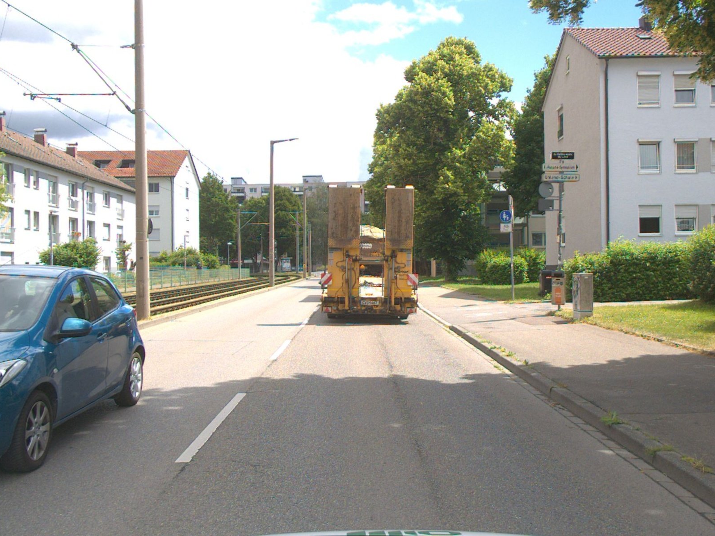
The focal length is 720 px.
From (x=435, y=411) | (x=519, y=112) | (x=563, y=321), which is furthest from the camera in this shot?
(x=519, y=112)

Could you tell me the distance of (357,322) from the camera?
19.5 metres

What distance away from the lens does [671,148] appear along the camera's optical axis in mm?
29628

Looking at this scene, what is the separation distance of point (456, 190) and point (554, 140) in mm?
10400

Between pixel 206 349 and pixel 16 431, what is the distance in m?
7.64

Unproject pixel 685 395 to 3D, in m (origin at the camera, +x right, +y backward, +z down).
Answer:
(3.52, -7.71, 1.30)

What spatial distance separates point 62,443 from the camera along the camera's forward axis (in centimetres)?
578

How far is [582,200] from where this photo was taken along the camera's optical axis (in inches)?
1279

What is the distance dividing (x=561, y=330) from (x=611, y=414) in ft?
27.9

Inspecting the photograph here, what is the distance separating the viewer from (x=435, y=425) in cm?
699

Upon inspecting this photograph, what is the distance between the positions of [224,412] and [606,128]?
2608 centimetres

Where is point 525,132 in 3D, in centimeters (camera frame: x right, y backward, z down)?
(1212, -5197, -936)

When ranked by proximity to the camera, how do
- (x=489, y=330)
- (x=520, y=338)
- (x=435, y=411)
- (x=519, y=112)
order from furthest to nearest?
(x=519, y=112) → (x=489, y=330) → (x=520, y=338) → (x=435, y=411)

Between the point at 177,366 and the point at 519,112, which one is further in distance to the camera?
the point at 519,112

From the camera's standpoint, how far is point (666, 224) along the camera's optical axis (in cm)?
2965

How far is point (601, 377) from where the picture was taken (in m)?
9.02

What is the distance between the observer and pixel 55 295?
8317 millimetres

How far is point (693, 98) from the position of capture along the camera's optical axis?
29.8 metres

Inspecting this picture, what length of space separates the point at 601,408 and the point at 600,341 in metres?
5.92

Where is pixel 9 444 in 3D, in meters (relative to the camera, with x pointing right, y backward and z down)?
(-2.55, -5.33, 1.23)

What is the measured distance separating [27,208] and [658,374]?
158ft

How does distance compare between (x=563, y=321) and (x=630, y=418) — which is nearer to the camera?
(x=630, y=418)

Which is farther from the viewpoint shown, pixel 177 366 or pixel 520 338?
pixel 520 338
